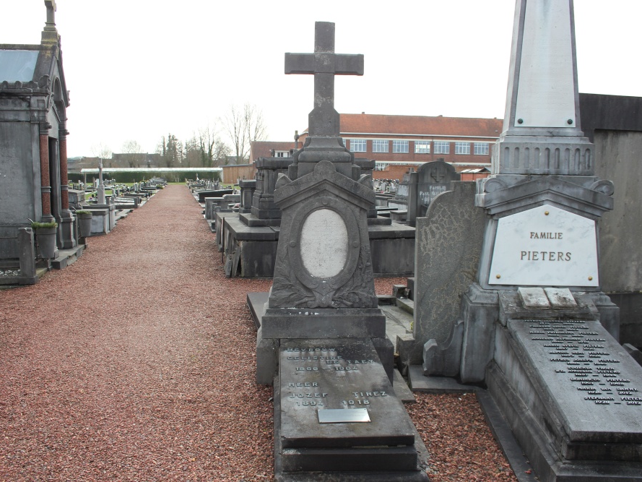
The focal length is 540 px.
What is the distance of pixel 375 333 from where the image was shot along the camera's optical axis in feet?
15.2

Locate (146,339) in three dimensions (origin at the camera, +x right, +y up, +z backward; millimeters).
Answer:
(-1956, -1103, -6087)

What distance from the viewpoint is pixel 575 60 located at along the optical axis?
4.61 meters

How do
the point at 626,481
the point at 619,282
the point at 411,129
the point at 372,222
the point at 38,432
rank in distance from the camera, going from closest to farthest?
the point at 626,481
the point at 38,432
the point at 619,282
the point at 372,222
the point at 411,129

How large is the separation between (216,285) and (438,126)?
188 feet

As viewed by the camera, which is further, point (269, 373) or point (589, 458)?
point (269, 373)

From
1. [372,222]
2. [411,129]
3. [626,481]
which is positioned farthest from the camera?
[411,129]

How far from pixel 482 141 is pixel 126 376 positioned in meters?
62.3

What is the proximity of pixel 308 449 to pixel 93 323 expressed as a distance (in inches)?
178

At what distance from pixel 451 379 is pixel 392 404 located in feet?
4.16

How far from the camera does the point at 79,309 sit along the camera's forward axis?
7.45 metres

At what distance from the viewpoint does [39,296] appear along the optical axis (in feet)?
27.0

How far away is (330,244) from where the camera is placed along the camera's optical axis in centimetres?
470

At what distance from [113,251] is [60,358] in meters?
8.09

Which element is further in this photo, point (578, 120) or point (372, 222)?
point (372, 222)

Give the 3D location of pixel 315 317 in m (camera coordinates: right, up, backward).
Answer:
(-0.05, -0.65, -4.60)

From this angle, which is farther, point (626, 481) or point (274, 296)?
point (274, 296)

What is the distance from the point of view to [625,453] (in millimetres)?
3102

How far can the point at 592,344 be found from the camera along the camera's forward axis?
392cm

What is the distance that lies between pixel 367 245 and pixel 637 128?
3164 millimetres

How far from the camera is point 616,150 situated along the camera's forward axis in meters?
5.59

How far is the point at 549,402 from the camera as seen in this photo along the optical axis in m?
3.37

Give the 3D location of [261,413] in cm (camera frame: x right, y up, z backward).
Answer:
(-45, -132, -414)
